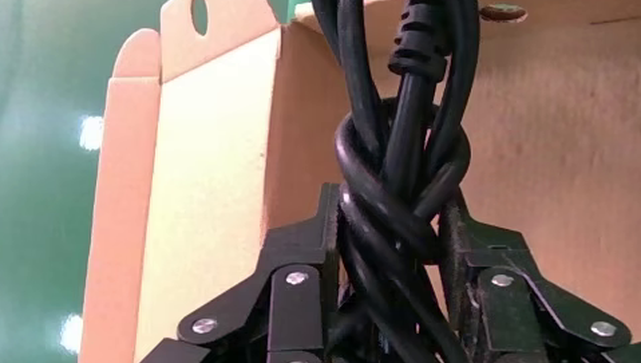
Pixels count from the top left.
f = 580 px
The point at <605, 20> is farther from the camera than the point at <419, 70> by 96 mm.
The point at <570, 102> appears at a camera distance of 240 mm.
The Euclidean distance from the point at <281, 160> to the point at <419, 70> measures 144 mm.
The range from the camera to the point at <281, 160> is 275 mm.
